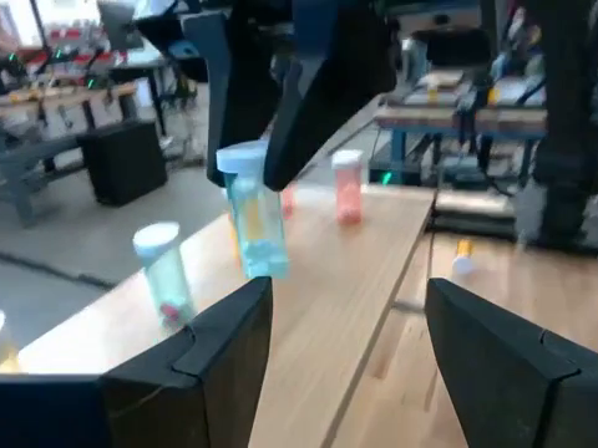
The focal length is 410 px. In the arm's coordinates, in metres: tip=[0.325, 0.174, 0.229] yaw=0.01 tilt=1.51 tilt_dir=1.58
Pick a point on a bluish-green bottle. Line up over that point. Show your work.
Bluish-green bottle: at (256, 208)
Spot straight below the gripper: below the picture
Offset right in the picture ≈ -0.037 m
Offset up in the picture ≈ 0.067 m
Picture right, in the arm's axes = (cos(yaw), sin(yaw)) = (cos(0.01), sin(0.01)) = (1.000, 0.010)
Picture up, in the arm's axes = (-sin(yaw), cos(yaw)) = (-0.010, 1.000)
Move = offset right · picture right + offset up · picture up = -0.037 · (1.000, 0.010) + 0.067 · (-0.010, 1.000) = (-0.038, 0.067) m
New position = tip + move = (0.325, 0.174) + (-0.038, 0.067) = (0.287, 0.241) m
Length of the move = √((-0.038)² + 0.067²) = 0.077 m
Lined up already (within 0.02 m)? 0.077 ≥ 0.02, so no
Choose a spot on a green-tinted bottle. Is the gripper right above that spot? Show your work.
Green-tinted bottle: at (163, 270)
Spot straight below the gripper: below the picture
Offset right in the picture ≈ -0.110 m
Offset up in the picture ≈ 0.122 m
Picture right, in the arm's axes = (cos(yaw), sin(yaw)) = (cos(0.01), sin(0.01)) = (1.000, 0.010)
Picture up, in the arm's axes = (-sin(yaw), cos(yaw)) = (-0.010, 1.000)
Move = offset right · picture right + offset up · picture up = -0.110 · (1.000, 0.010) + 0.122 · (-0.010, 1.000) = (-0.111, 0.121) m
New position = tip + move = (0.325, 0.174) + (-0.111, 0.121) = (0.214, 0.295) m
Length of the move = √((-0.111)² + 0.121²) = 0.164 m
Lined up (within 0.02 m)? 0.164 ≥ 0.02, so no
